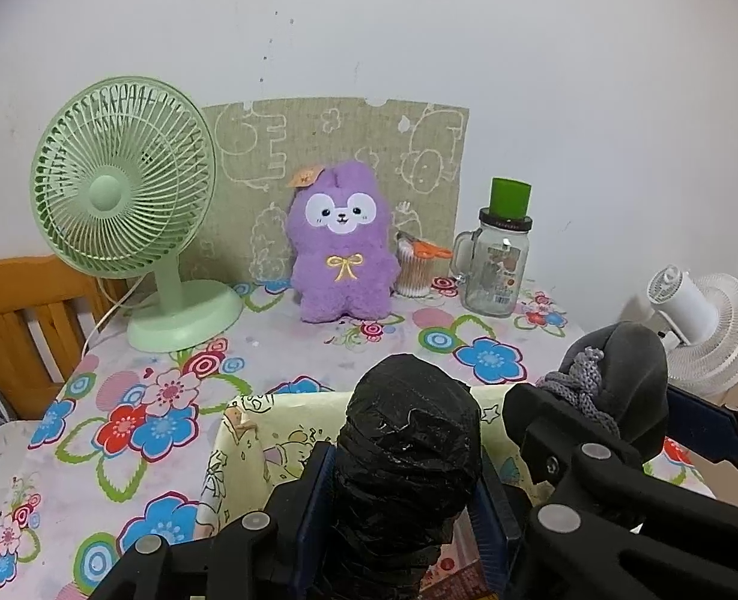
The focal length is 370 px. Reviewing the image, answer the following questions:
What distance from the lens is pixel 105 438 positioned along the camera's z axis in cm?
28.1

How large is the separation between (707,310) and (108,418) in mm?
964

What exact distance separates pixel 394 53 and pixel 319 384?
465 millimetres

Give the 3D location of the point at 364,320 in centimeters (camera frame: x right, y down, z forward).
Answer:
(-0.6, 2.7, 48.3)

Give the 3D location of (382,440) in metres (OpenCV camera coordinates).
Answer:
(0.003, 0.036, 0.090)

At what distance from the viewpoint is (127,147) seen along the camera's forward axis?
0.271m

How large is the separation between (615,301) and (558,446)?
2.602 ft

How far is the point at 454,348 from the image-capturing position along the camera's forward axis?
42.9 cm

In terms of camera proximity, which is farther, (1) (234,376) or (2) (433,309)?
(2) (433,309)

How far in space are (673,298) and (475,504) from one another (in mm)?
682

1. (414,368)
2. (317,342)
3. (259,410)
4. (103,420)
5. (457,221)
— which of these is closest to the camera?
(414,368)

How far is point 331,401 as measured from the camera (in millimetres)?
207

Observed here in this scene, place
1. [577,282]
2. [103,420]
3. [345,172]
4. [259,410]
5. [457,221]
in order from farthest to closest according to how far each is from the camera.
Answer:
[577,282] → [457,221] → [345,172] → [103,420] → [259,410]

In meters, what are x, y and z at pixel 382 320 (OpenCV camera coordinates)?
(0.017, 0.027, 0.483)

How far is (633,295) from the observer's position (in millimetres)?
695

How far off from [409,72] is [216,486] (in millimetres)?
548

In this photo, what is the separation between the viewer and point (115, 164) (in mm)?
271

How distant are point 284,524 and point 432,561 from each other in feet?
0.164

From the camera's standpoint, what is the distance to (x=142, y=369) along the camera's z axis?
1.240 ft

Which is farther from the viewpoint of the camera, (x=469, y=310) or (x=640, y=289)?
(x=640, y=289)

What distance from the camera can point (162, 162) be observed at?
11.58 inches

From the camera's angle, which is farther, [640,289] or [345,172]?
[640,289]

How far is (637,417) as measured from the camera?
3.59 inches
